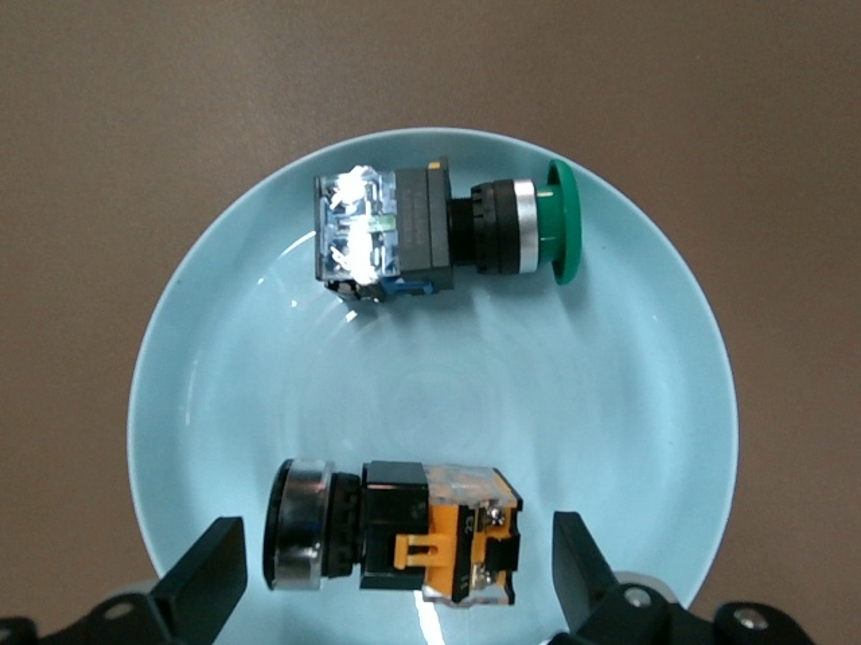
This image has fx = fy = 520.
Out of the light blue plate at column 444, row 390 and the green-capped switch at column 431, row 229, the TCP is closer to the light blue plate.
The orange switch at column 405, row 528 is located 2.9 centimetres from the end effector's fingertips.
